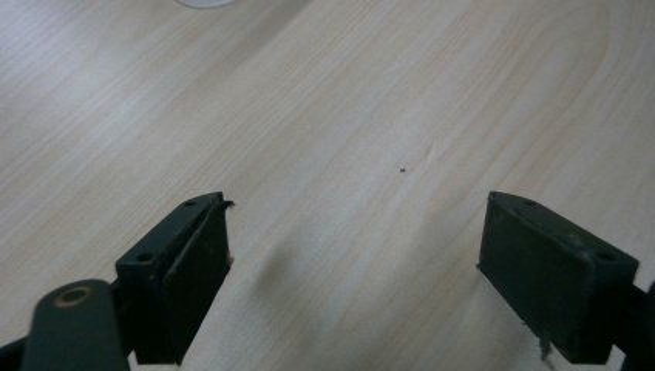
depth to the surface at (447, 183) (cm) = 12
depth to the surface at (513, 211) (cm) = 8
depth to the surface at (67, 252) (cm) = 14
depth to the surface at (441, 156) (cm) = 13
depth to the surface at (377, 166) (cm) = 13
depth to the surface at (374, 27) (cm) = 16
